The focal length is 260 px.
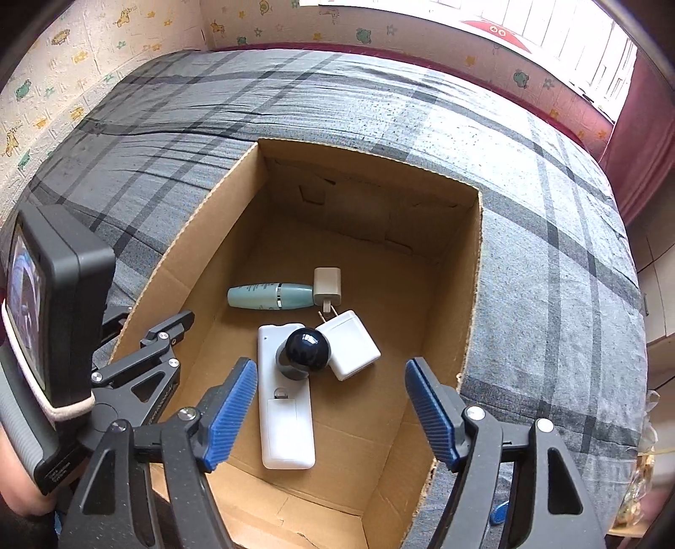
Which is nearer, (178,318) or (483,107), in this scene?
(178,318)

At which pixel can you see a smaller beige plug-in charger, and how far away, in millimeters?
(327, 285), 245 millimeters

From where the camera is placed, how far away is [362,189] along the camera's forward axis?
0.772 ft

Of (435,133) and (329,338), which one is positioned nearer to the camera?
(329,338)

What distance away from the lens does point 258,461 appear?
20.0 centimetres

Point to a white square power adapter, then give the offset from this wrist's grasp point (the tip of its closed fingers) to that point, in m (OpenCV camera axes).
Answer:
[349, 344], offset (0.013, 0.008, 0.089)

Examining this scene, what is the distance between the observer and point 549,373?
0.734 feet

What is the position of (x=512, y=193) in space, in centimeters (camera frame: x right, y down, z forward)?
(30.8, -17.0, 34.4)

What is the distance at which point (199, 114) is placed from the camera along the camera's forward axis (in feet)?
1.474

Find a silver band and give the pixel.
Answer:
[279, 296]

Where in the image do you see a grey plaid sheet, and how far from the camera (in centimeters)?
(548, 262), 29.2 centimeters

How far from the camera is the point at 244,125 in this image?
41.9cm

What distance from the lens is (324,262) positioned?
11.21 inches

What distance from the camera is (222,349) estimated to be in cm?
24.5

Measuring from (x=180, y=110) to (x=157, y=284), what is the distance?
0.629 meters

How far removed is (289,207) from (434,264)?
0.182m

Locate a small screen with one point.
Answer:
[28, 312]

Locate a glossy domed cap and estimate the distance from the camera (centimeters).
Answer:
(305, 350), 19.4 centimeters

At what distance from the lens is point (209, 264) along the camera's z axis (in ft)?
0.730

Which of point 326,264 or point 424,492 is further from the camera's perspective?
point 326,264

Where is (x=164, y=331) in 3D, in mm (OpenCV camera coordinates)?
(-125, 29, 162)

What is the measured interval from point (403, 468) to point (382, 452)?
0.057 m

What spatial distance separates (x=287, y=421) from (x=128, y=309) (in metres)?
0.158
